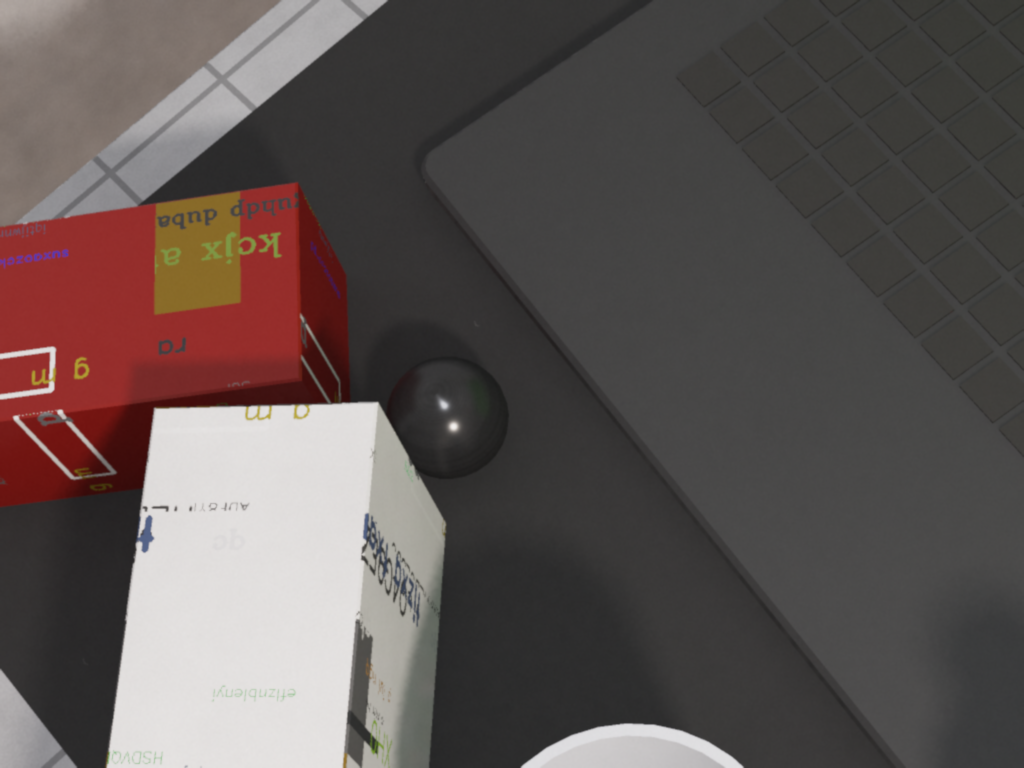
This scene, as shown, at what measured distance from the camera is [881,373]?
0.651 meters

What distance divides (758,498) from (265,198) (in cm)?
18.4

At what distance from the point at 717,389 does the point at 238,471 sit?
16.6 centimetres

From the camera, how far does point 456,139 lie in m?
0.716

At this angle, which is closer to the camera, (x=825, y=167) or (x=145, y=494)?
(x=145, y=494)

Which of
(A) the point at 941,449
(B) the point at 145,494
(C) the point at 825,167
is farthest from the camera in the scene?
(C) the point at 825,167

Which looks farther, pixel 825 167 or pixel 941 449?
pixel 825 167

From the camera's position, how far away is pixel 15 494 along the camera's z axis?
2.264 ft

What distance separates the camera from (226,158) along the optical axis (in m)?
0.745

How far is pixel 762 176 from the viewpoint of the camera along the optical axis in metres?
0.689

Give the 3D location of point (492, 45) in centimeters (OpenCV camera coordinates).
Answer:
(-0.7, -12.4, 74.5)

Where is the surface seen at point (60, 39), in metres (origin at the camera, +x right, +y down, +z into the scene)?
(-0.230, -0.176, 1.041)

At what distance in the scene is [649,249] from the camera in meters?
0.685

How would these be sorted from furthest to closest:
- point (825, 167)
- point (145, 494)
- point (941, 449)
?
point (825, 167), point (941, 449), point (145, 494)

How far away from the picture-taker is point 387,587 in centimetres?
58.7

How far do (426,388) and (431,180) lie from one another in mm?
98

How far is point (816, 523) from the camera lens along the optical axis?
634 mm

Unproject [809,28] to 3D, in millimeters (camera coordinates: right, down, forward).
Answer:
(103, -124, 709)

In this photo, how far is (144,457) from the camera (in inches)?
26.36

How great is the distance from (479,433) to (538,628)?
6.5 cm

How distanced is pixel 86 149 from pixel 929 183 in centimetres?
57.4

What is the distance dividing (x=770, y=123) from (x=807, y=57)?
2.8 centimetres
